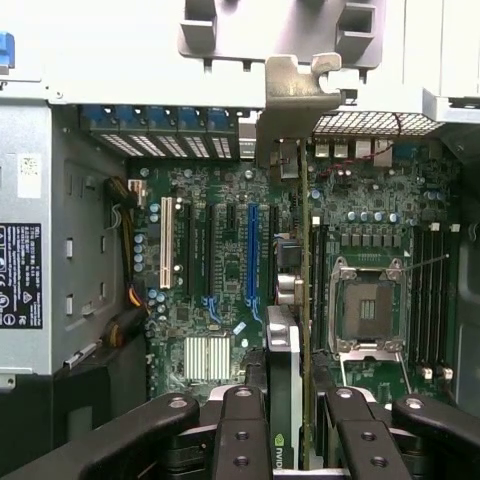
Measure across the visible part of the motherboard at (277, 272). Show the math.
Real size ~ 31.3 cm
Endpoints: (134, 272), (452, 272)
Apparent size = 452 - 134 = 318 px
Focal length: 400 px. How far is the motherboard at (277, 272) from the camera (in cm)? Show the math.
Depth = focal length * real size / apparent size = 400 * 31.3 / 318 = 39.4 cm
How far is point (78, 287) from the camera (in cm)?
27.6
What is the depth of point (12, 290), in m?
0.23
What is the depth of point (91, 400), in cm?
25.9
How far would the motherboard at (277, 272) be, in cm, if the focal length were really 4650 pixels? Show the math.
Depth = focal length * real size / apparent size = 4650 * 31.3 / 318 = 457.7 cm
